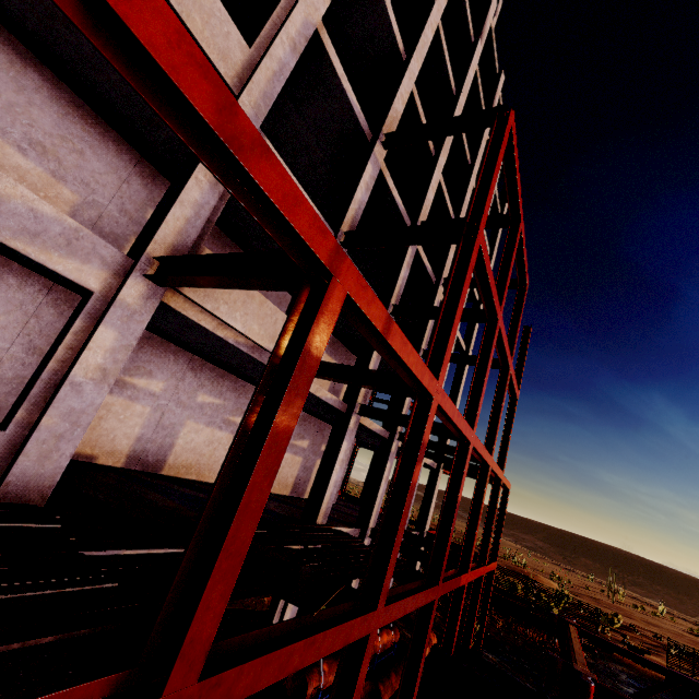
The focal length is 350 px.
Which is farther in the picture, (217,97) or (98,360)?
(98,360)

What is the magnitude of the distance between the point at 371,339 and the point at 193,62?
3671mm

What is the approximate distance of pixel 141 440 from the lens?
10.2 meters

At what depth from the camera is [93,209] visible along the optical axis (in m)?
8.55

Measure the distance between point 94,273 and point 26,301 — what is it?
4053 mm

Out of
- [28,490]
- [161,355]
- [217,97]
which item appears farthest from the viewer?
[161,355]

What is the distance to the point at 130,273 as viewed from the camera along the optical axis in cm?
562

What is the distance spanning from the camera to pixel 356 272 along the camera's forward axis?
4.00 meters

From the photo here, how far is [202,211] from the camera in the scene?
6492 millimetres

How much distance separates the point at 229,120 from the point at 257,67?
6.39 meters

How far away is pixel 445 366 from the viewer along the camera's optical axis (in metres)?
7.12

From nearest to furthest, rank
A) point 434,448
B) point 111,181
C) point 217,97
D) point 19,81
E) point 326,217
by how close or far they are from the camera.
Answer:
point 217,97 < point 19,81 < point 111,181 < point 434,448 < point 326,217

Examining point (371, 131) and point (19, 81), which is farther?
point (371, 131)

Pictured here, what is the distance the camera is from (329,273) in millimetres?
3895

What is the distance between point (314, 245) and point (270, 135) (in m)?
11.5

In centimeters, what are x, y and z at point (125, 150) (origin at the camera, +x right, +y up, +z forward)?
(-575, 511, 895)

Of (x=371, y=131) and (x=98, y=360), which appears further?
(x=371, y=131)

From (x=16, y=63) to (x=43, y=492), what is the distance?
854 centimetres

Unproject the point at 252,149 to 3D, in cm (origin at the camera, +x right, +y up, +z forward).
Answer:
(-73, 151, 263)

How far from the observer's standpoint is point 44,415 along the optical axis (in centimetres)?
489

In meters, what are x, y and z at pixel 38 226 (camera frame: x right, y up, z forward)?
(-4.20, 1.66, 4.72)

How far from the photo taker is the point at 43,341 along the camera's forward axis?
805 centimetres

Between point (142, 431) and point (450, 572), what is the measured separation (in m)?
10.5
